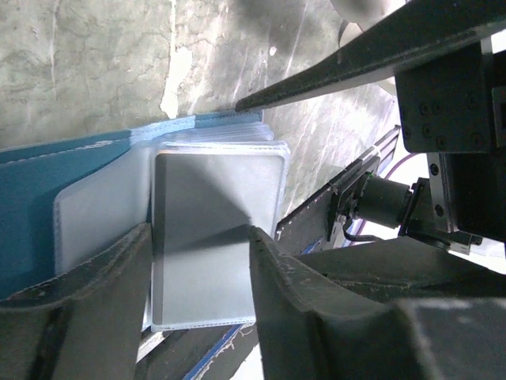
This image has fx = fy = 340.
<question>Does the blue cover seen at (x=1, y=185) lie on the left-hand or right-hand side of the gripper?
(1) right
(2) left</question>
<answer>2</answer>
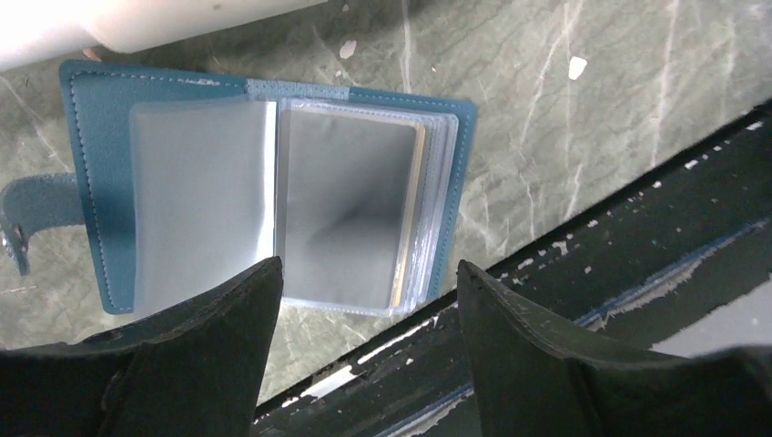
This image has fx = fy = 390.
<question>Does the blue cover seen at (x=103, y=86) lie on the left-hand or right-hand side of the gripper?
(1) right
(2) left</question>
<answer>2</answer>
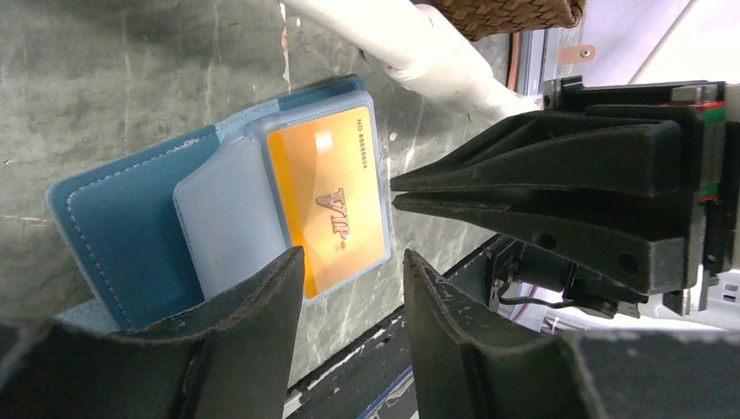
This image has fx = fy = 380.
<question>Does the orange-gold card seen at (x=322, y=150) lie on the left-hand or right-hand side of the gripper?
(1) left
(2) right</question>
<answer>1</answer>
